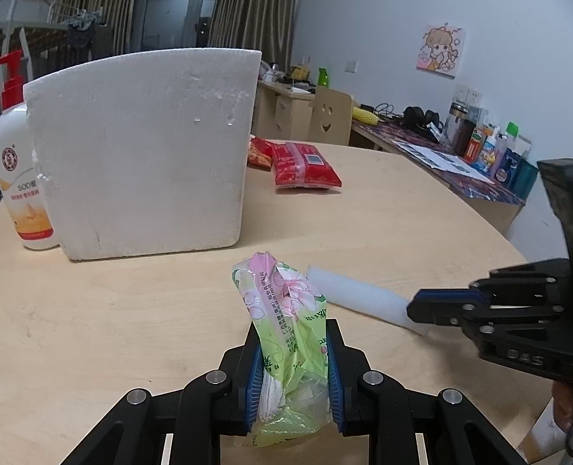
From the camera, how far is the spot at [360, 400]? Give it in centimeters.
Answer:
6.7 centimeters, roughly.
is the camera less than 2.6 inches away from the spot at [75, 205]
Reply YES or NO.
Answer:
NO
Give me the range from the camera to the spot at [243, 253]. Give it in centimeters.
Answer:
Around 22.7 centimeters.
